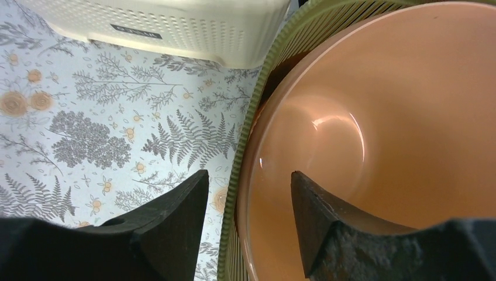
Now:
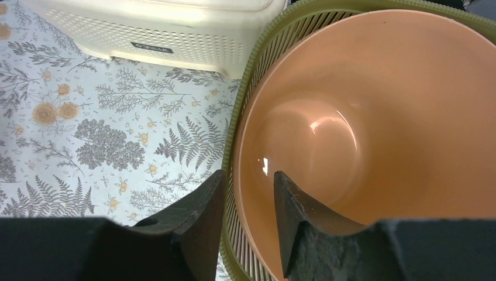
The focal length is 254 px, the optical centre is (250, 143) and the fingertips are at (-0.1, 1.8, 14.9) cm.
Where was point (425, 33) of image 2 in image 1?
[475, 30]
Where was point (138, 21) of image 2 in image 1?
[119, 0]
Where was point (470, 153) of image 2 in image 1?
out of view
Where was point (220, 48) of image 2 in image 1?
[217, 36]
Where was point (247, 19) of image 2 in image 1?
[252, 3]
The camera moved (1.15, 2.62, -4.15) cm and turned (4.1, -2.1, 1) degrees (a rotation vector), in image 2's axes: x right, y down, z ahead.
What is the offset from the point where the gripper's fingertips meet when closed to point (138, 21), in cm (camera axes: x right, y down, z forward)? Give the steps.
Same point in image 1: (119, 0)
Lens distortion: small
Corrected for the turn = (119, 0) rotated by (-4.1, 2.1, -1) degrees = (133, 27)
Shift in y = 27 - 21 = 6 px, too small to triangulate
Estimated depth ≈ 28.6 cm
Right of the camera ≈ -12.8 cm
Down from the camera ≈ -13.9 cm
Offset = (right, down, depth) - fingertips = (-12.8, -13.9, 28.6) - (-0.1, 1.8, 14.9) = (-12.7, -15.7, 13.7) cm
Between the fingers? no
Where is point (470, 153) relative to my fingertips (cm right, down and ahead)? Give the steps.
Same point in image 1: out of view, so can't triangulate
Estimated depth ≈ 21.5 cm
Right of the camera ≈ 18.9 cm
Down from the camera ≈ 0.9 cm
Offset = (right, down, depth) - fingertips = (18.9, 0.9, 21.5) - (-0.1, 1.8, 14.9) = (19.0, -0.9, 6.6) cm
Between the fingers? no
